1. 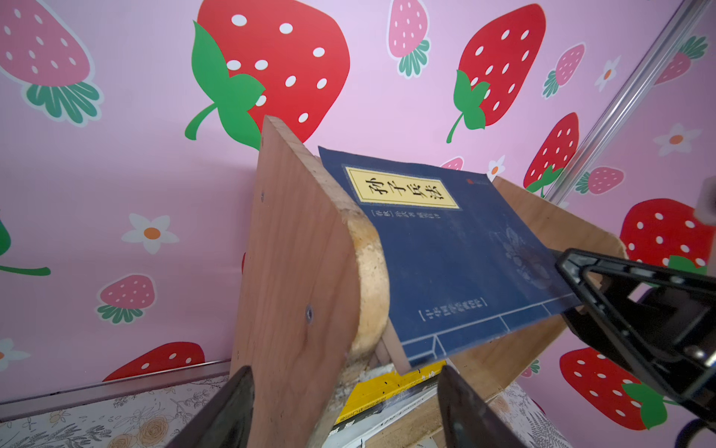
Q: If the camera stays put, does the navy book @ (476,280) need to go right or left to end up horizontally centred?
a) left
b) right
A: a
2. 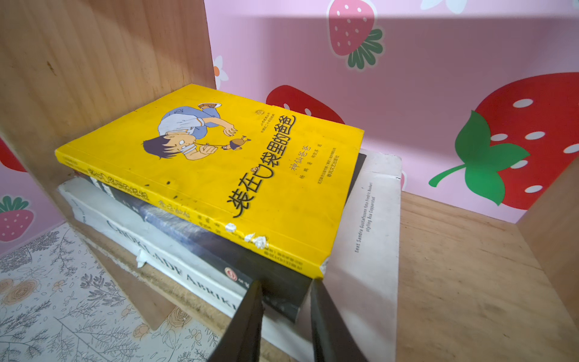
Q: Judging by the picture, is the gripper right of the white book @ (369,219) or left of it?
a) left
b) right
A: a
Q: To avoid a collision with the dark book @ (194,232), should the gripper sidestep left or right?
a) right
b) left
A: a
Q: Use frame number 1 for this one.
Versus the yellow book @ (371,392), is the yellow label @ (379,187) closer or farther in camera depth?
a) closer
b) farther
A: a
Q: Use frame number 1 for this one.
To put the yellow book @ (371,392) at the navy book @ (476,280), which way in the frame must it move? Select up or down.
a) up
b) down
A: a
